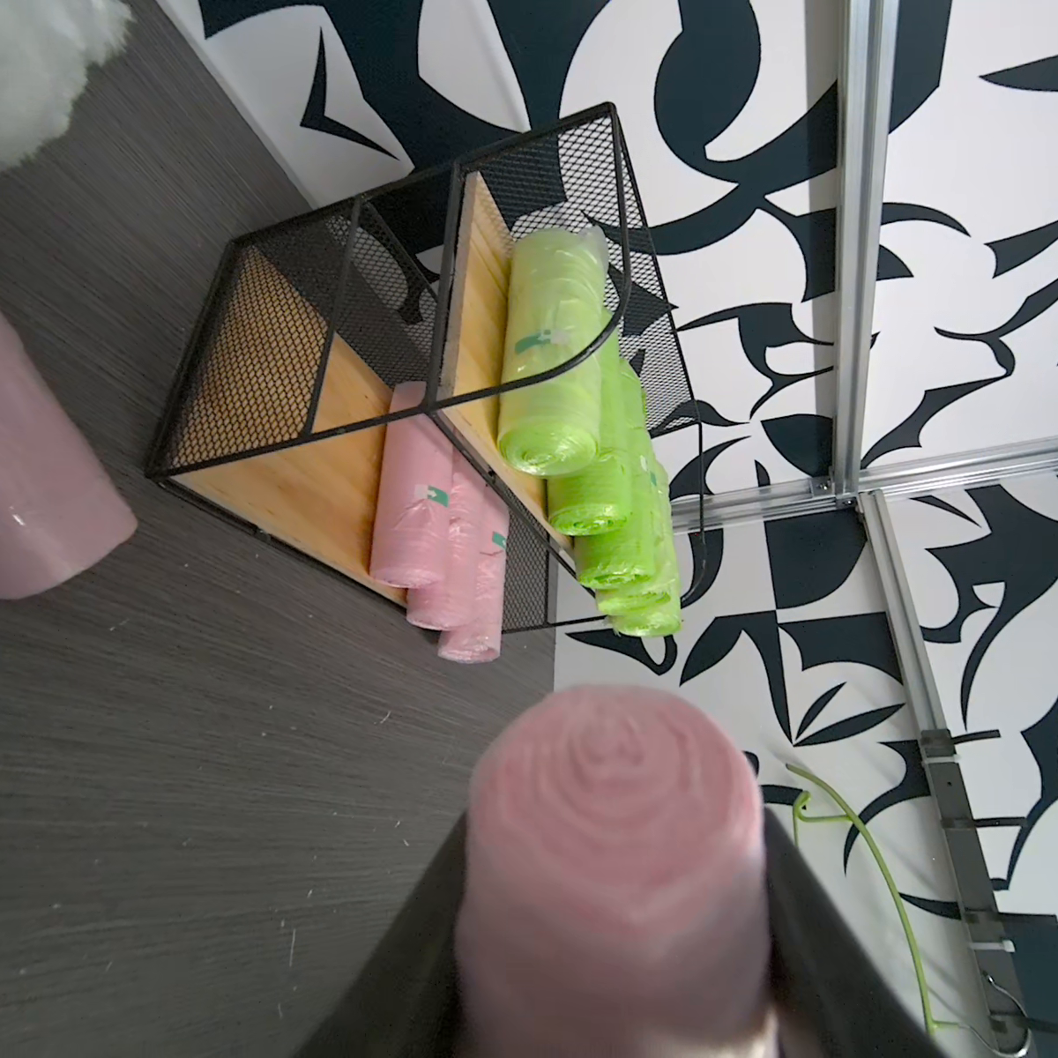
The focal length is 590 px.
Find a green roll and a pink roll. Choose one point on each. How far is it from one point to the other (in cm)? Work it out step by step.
Green roll: at (552, 413), depth ≈ 28.8 cm
Pink roll: at (611, 923), depth ≈ 6.4 cm
Offset in the image plane ≈ 9.0 cm
Depth offset = 28.8 − 6.4 = 22.4 cm
Straight-line distance = √(offset in the image plane² + depth offset²) = √(9.0² + 22.4²) = 24.1 cm
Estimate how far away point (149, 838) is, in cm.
27.1
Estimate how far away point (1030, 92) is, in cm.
43.6
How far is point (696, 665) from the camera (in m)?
0.809
